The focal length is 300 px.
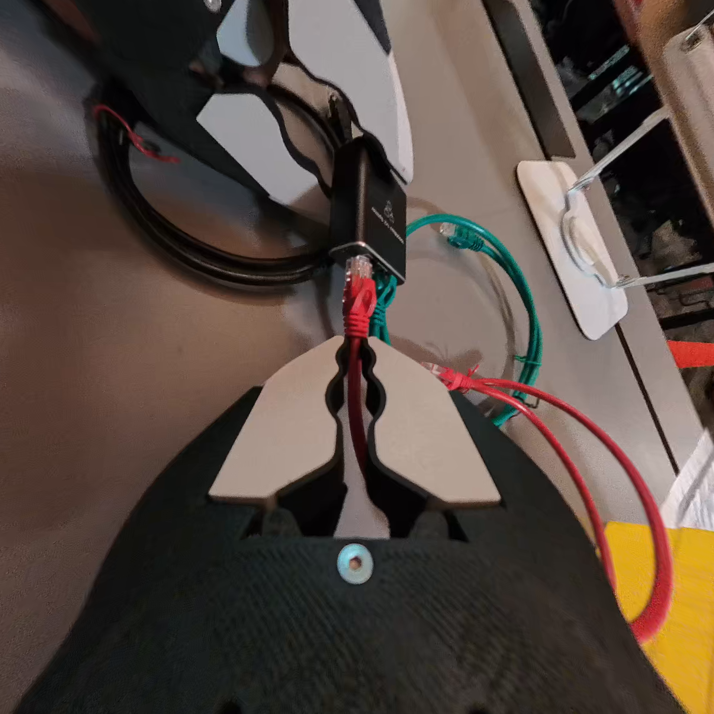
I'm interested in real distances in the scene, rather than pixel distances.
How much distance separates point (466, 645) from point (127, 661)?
1.81 inches

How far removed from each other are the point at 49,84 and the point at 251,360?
0.150 m

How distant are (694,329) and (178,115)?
16.343ft

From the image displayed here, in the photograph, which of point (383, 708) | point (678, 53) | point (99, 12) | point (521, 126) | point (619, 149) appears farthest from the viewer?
point (521, 126)

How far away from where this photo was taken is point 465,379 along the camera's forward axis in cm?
19.0

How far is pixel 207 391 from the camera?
0.140 meters

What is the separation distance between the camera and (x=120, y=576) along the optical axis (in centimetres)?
5.2

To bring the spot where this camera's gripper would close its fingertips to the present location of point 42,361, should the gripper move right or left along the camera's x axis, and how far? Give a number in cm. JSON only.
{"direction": "left", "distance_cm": 11.9}

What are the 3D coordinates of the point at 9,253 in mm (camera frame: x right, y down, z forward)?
(-134, -40, 115)

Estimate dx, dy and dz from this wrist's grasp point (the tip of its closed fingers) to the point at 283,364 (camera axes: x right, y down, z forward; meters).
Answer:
(-0.039, 0.011, 0.016)

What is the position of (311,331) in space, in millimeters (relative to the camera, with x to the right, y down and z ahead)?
(-26, -15, 174)

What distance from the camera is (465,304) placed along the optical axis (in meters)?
0.250

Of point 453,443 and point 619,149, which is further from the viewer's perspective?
point 619,149

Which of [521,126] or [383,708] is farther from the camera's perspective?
[521,126]

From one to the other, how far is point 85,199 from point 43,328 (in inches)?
2.37

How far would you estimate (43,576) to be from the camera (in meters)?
0.103

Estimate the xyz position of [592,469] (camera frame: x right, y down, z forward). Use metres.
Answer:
(0.232, 0.111, 0.296)

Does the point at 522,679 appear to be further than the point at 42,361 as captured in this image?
No

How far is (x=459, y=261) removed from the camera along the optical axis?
0.846 ft

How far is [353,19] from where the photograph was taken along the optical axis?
0.113 metres

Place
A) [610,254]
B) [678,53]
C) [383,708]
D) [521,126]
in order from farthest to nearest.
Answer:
1. [610,254]
2. [521,126]
3. [678,53]
4. [383,708]

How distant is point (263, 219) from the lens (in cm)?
17.3

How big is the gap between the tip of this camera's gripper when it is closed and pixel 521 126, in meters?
0.420

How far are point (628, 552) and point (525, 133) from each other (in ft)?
1.525

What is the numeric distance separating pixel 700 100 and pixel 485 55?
9.92 inches

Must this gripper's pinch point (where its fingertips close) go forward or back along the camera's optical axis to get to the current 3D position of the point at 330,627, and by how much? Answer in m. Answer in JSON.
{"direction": "back", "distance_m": 0.102}

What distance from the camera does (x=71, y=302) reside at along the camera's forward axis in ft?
0.399
